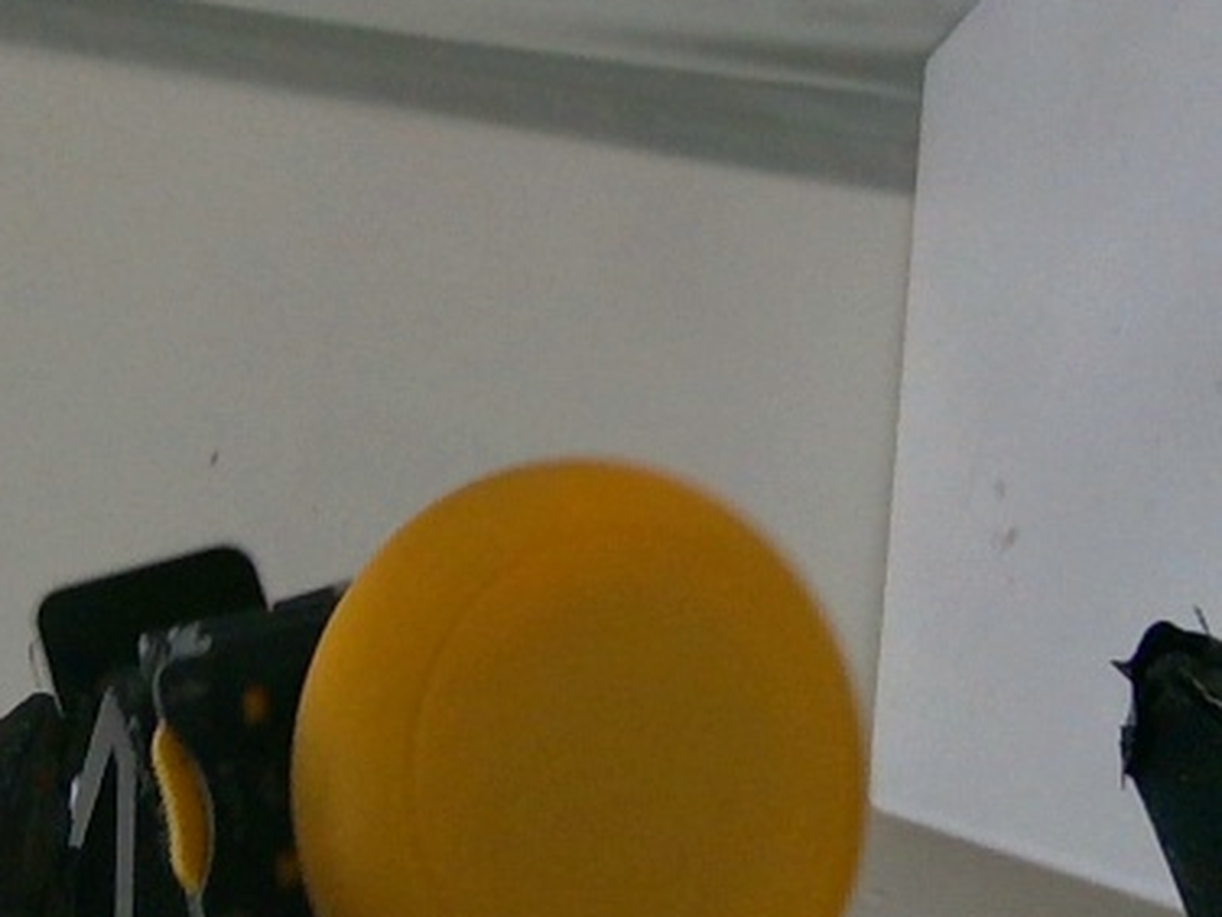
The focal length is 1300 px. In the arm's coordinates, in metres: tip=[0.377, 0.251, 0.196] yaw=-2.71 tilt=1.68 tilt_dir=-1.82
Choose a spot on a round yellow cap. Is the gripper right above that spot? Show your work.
Round yellow cap: pixel (573, 765)
Spot straight below the gripper: (545, 699)
Offset right in the image ≈ -0.003 m
Offset up in the image ≈ -0.021 m
Image right, in the arm's axes = (cos(yaw), sin(yaw)) = (cos(-2.71), sin(-2.71)) = (-0.908, -0.418)
Image up, in the arm's axes = (-sin(yaw), cos(yaw)) = (0.418, -0.908)
Move = offset right · image right + offset up · image up = -0.003 · (-0.908, -0.418) + (-0.021) · (0.418, -0.908) = (-0.006, 0.020) m
New position = tip + move = (0.377, 0.251) + (-0.006, 0.020) = (0.371, 0.271) m
Distance to move = √((-0.006)² + 0.020²) = 0.021 m
Lined up (within 0.02 m)? 0.021 ≥ 0.02, so no
